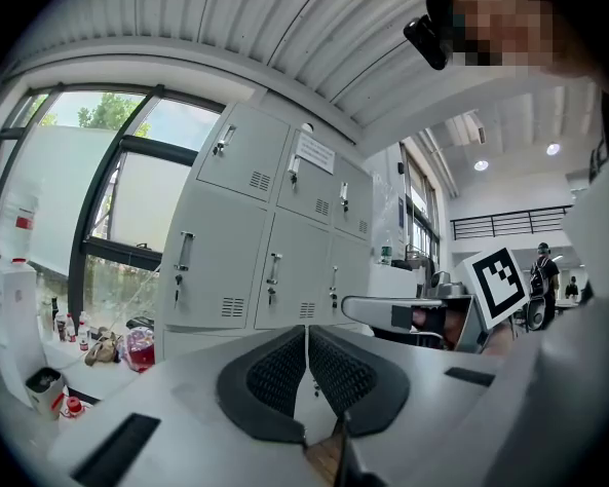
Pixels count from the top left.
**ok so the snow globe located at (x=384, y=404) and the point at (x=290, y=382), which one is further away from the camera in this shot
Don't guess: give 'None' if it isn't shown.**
None

**Is the camera closer to the point at (x=362, y=158) than to the point at (x=338, y=343)?**
No.

**The point at (x=271, y=108) is it farther from camera than the point at (x=429, y=143)?**
No.

**Can you see the locker doors?**
Yes.

